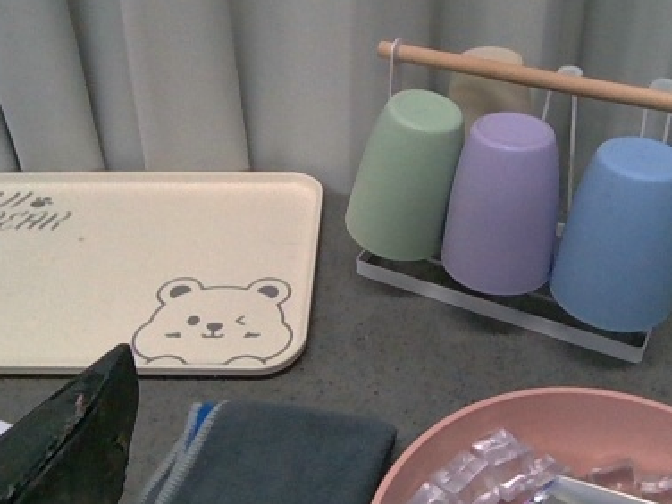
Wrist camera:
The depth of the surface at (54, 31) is 62.2 cm.
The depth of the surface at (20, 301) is 57.2 cm.
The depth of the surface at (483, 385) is 48.7 cm.
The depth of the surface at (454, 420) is 33.2 cm.
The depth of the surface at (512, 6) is 59.6 cm.
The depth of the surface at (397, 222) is 50.1 cm.
